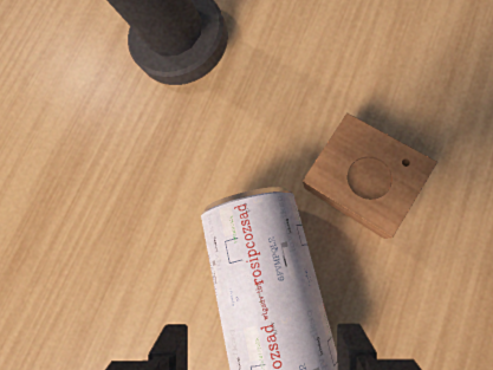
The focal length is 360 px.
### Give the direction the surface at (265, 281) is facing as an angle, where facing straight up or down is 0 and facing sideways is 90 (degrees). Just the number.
10

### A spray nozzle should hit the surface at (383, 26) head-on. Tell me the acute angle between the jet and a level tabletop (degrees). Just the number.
90

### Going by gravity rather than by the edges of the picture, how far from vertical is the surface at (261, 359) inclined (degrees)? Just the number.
79

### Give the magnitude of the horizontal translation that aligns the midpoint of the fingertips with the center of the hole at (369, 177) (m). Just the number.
0.103

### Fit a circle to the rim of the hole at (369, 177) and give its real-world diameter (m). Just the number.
0.030

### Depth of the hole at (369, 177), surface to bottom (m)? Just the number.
0.004

